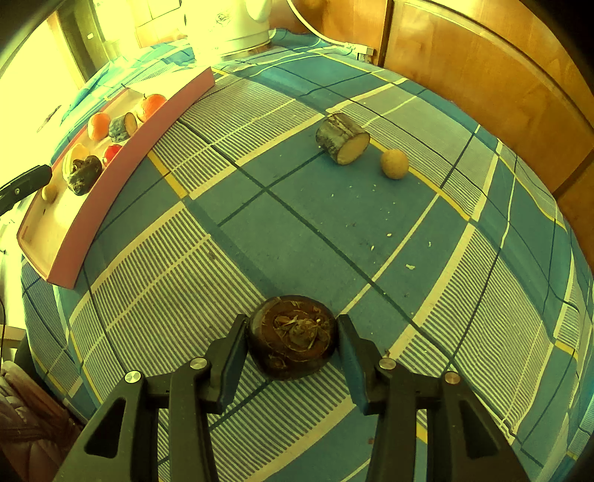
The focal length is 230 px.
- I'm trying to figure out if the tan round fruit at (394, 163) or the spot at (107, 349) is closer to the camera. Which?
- the spot at (107, 349)
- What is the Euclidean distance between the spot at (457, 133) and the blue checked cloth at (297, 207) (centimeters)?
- about 23.4 centimetres
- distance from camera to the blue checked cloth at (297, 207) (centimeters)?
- about 15.3 centimetres
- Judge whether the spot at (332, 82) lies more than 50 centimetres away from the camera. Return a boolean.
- false
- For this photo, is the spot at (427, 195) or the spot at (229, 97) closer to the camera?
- the spot at (427, 195)
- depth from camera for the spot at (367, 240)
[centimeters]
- about 14.4 centimetres
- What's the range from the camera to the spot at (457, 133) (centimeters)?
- about 19.2 centimetres
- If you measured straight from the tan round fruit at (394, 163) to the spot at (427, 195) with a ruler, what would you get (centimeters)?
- about 3.9 centimetres
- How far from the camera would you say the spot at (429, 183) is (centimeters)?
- about 16.3 centimetres
